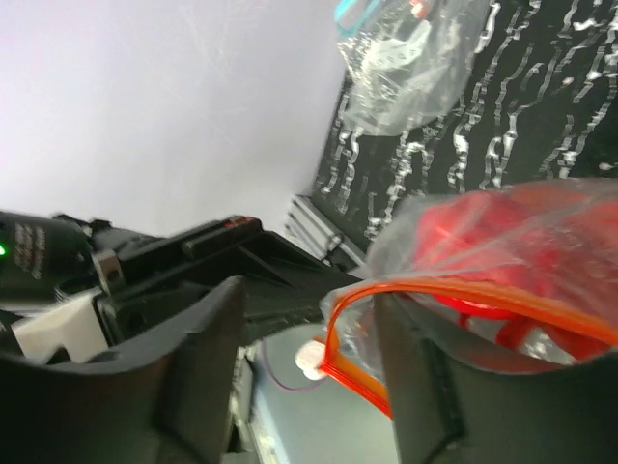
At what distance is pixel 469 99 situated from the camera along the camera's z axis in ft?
1.439

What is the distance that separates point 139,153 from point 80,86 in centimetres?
13.0

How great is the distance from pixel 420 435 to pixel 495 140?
0.390 meters

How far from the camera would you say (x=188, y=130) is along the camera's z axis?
2.206ft

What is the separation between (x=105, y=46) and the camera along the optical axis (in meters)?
0.569

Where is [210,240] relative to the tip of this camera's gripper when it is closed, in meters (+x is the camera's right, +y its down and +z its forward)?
(-0.055, -0.017, 0.059)

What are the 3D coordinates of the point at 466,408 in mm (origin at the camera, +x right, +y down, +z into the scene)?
(25, 28, 61)

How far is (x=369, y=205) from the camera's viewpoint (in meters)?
0.593

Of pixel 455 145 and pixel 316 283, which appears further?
pixel 455 145

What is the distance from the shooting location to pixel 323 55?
0.702m

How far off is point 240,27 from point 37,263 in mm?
554

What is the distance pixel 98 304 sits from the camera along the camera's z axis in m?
0.177

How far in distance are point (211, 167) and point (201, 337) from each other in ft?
2.193

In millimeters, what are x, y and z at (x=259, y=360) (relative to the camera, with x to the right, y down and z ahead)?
(-131, 304, 927)

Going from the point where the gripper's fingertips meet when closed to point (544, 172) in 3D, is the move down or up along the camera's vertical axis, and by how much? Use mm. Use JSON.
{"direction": "up", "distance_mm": 80}

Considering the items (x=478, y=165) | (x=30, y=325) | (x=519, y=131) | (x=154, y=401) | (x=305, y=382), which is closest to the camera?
(x=154, y=401)

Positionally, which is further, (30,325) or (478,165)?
(478,165)

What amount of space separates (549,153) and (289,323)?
30.9cm

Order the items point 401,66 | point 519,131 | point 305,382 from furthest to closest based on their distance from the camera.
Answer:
point 305,382 → point 401,66 → point 519,131

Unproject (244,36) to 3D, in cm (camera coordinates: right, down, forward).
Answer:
(-11.5, -33.8, 63.6)

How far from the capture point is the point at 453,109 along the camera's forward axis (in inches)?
18.04

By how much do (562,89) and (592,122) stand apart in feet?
0.150

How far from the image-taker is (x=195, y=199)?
0.737 meters

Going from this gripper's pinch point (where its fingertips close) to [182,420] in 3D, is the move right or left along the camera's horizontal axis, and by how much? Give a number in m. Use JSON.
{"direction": "left", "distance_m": 0.026}

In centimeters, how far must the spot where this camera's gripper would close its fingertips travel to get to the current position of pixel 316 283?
4.8

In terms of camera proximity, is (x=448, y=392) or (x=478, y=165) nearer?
(x=448, y=392)

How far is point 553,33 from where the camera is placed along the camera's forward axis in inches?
14.10
